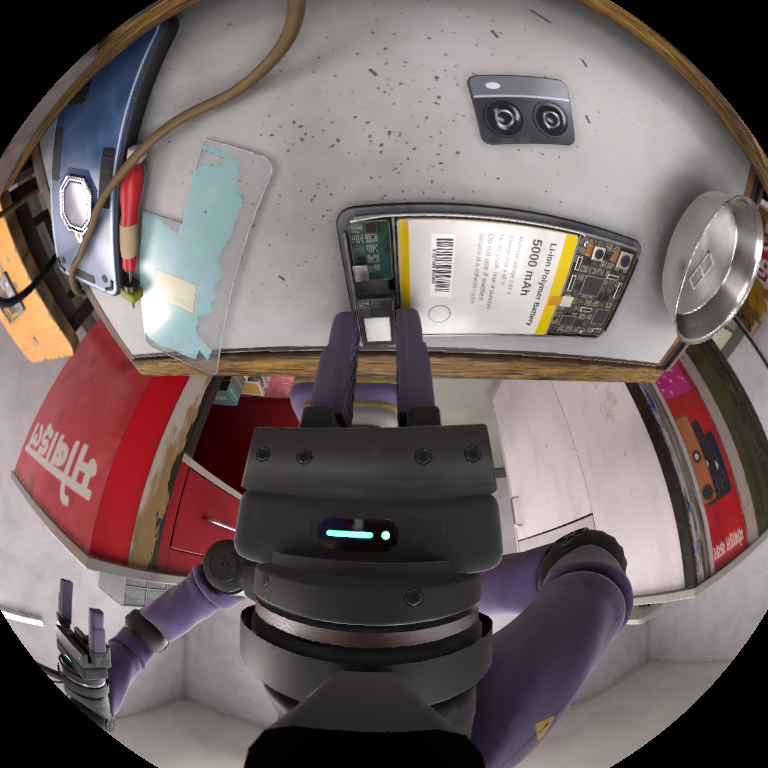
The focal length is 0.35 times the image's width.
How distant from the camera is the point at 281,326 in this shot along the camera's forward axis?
14.6 cm

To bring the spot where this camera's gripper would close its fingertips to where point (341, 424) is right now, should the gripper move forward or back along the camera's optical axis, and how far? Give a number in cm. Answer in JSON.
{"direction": "back", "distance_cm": 3.3}

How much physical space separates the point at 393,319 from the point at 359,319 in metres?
0.016

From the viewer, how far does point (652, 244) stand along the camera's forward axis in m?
0.082

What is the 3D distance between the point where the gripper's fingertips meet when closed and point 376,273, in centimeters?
2.4

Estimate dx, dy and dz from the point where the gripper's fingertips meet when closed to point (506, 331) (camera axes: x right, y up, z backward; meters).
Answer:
(0.071, -0.001, -0.009)

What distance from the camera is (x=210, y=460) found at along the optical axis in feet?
3.585

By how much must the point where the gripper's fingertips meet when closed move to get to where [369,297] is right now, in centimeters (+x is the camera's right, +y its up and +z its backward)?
(-0.3, 0.9, 1.2)

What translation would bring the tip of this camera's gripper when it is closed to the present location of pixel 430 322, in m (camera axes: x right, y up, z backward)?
(0.027, 0.002, -0.007)

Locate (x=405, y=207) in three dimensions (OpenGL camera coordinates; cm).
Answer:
(0.9, 7.1, -9.2)

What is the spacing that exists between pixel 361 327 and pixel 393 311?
18mm

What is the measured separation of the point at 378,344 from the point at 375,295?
0.094 feet

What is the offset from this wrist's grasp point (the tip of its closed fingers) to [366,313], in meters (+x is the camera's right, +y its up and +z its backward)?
(-0.005, 0.003, 0.006)

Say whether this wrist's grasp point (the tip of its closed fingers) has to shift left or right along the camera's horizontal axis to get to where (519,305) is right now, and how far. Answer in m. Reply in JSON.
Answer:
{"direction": "right", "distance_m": 0.072}

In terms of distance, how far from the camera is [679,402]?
0.321 meters

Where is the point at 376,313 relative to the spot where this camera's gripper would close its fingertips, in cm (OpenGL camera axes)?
(0.0, 0.3, 0.6)

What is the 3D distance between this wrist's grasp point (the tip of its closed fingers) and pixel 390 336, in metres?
0.010

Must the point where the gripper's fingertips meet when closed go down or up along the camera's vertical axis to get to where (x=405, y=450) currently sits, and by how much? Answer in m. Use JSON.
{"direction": "down", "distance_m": 0.047}

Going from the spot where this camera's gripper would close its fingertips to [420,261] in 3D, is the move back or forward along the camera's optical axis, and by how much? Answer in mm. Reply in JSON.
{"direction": "back", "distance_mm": 20}

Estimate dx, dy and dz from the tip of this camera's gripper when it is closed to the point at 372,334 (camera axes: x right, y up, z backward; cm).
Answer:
(-0.3, -0.5, -0.4)
